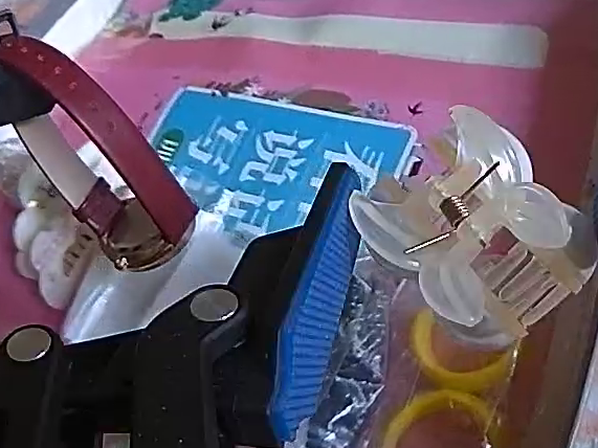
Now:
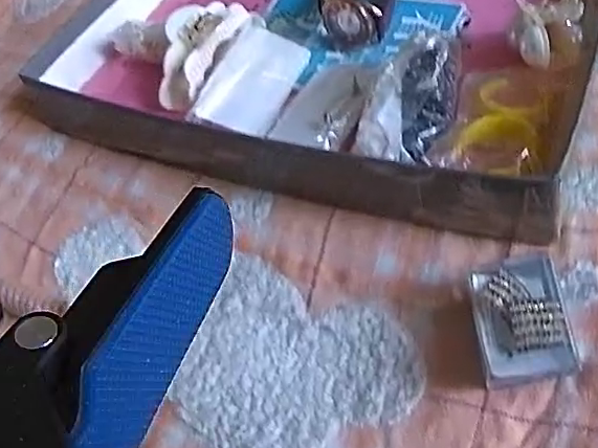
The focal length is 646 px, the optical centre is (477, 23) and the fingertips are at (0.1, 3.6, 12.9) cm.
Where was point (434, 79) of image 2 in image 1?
[352, 329]
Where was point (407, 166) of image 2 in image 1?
out of view
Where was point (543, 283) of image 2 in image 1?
out of view
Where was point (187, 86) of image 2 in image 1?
[39, 281]
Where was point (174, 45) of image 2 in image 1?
[26, 211]
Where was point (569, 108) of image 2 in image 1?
[555, 380]
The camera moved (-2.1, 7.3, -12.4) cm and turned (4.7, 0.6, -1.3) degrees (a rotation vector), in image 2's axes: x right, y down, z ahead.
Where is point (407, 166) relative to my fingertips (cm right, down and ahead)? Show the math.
Same point in image 1: out of view, so can't triangulate
Depth ≈ 23.2 cm
Right of the camera ≈ -2.5 cm
Down from the camera ≈ 5.3 cm
From the fingertips = (right, down, depth) − fingertips = (-2.5, 5.3, 23.2) − (0.1, 3.6, 12.9) = (-2.6, 1.7, 10.3) cm
Between the fingers? no
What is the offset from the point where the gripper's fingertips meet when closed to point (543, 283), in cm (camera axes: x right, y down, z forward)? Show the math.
Same point in image 1: out of view, so can't triangulate
Depth ≈ 21.2 cm
Right of the camera ≈ 2.3 cm
Down from the camera ≈ 9.1 cm
From the fingertips = (right, down, depth) − fingertips = (2.3, 9.1, 21.2) − (0.1, 3.6, 12.9) = (2.2, 5.5, 8.3) cm
Between the fingers? no
